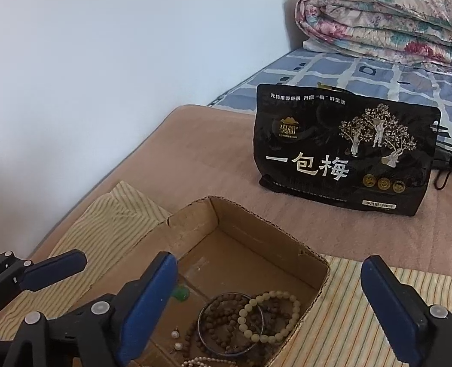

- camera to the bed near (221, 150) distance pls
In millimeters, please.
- 480 millimetres
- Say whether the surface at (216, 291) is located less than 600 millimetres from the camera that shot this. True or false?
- True
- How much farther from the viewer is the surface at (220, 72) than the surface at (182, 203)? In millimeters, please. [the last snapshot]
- 307 millimetres
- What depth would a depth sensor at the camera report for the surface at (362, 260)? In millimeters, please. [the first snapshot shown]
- 269 millimetres
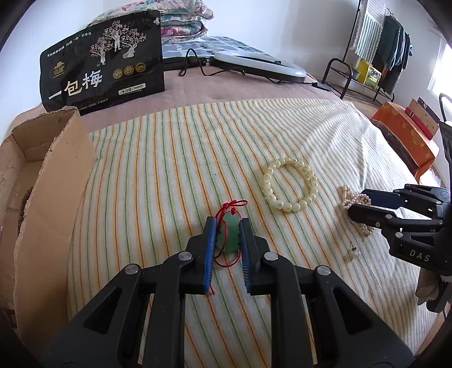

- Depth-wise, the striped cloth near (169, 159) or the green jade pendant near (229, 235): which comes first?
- The green jade pendant
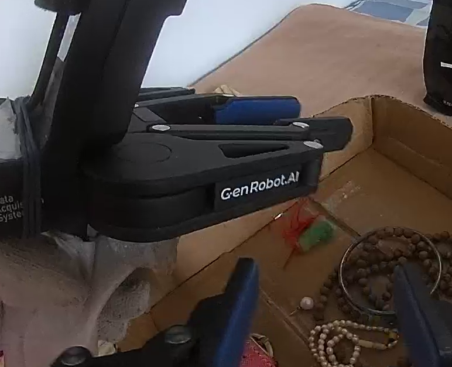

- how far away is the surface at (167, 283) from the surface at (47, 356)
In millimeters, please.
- 140 millimetres
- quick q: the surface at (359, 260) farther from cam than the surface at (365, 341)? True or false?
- True
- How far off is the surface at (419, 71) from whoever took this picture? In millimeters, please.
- 379 millimetres
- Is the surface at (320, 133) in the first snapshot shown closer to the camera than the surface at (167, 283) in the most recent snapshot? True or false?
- False
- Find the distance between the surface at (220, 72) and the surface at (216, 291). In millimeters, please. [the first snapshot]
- 606 millimetres
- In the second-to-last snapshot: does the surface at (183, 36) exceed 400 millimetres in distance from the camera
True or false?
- True
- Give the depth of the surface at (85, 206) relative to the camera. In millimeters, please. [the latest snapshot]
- 97 millimetres
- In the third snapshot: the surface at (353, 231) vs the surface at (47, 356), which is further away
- The surface at (353, 231)
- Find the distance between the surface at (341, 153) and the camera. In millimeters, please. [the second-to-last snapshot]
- 197 millimetres
